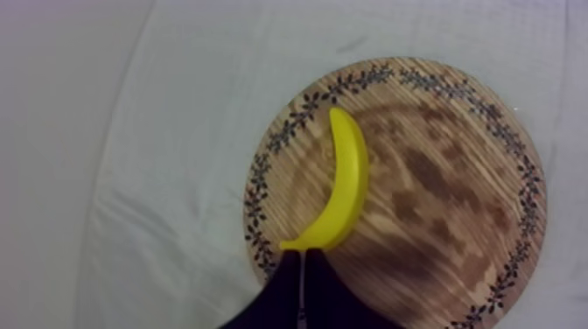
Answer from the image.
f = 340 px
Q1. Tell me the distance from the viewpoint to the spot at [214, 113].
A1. 16.9 inches

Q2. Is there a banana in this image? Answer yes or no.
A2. yes

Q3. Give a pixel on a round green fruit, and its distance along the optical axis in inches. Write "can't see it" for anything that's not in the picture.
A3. can't see it

